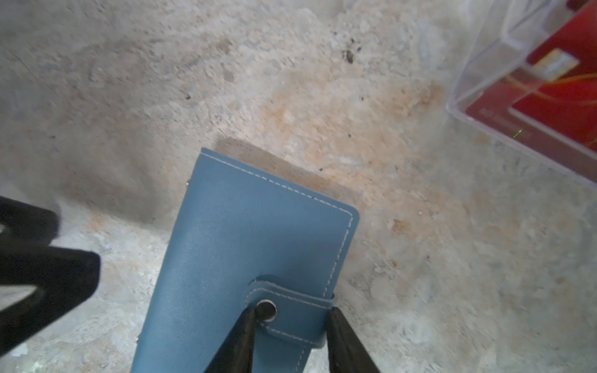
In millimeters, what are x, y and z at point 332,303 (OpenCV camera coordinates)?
(20, 43, 94)

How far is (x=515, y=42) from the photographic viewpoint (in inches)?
3.42

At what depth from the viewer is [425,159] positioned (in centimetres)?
10.7

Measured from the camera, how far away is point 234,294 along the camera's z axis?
0.094 metres

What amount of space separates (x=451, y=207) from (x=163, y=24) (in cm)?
16.7

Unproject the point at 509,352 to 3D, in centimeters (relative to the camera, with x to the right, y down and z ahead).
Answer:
(12.3, 7.7, 11.5)

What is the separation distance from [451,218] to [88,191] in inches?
7.27

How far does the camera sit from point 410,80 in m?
0.105

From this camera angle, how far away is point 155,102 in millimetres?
102

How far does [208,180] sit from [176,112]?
0.040 m

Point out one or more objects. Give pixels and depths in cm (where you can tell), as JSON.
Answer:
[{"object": "card holder", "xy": [258, 232], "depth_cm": 9.2}, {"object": "clear acrylic stand", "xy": [484, 81]}, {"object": "snap tab strap", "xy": [291, 303], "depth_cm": 9.1}]

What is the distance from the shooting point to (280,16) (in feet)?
0.333

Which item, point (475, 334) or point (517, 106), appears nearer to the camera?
point (517, 106)

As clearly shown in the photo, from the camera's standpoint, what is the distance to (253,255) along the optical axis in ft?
0.305

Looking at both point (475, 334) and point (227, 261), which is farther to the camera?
point (475, 334)

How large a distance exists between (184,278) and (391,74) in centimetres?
13.4

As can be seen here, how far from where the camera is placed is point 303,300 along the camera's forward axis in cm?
9.2
